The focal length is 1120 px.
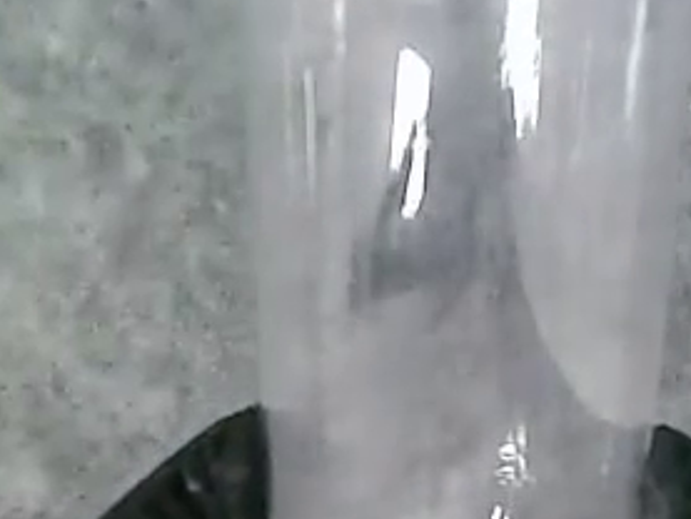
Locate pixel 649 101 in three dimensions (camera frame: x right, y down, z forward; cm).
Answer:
(3.3, -1.7, 12.0)

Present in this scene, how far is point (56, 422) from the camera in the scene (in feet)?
0.485

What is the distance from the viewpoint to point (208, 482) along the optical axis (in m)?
0.118

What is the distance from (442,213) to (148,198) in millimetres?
38

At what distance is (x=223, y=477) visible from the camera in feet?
0.392

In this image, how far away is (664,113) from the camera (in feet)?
0.404

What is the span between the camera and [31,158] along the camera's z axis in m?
0.136

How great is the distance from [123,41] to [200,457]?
0.048 metres

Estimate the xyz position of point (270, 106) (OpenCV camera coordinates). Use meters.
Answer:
(-0.008, -0.017, 0.124)

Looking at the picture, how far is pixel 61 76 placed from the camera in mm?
133

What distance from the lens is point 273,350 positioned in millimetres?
135

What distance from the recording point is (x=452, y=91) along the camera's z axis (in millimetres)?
115

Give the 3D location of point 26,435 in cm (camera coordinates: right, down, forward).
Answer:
(-4.1, 2.3, 14.9)

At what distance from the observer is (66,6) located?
0.130 meters

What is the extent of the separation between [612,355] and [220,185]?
50 mm

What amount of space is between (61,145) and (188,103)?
0.016m

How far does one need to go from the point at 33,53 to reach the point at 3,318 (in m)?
0.033
